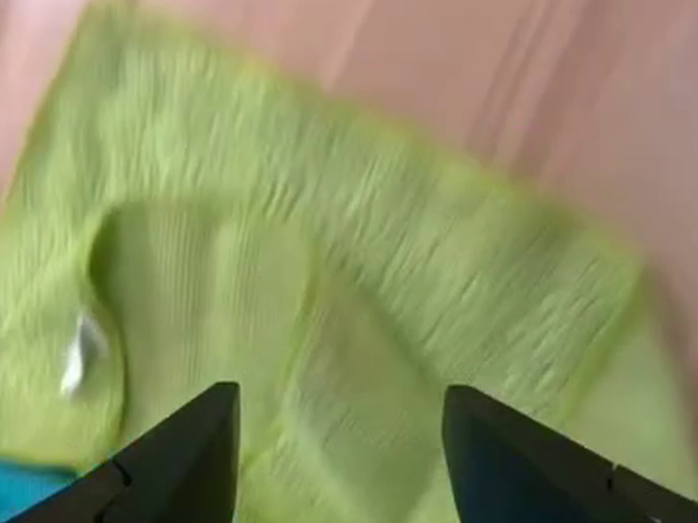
<question>How should I move — left/right, up/down — so the gripper aims at the green towel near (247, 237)?</question>
<answer>Left 2.9 cm and up 0.3 cm.</answer>
<question>Is the white tag near (89, 347) positioned less than 28 cm from the arm's fingertips?</question>
<answer>Yep.</answer>
<question>The green towel: how far in front of the fingers, along the direction the hand points?</question>
<answer>12.1 cm.</answer>
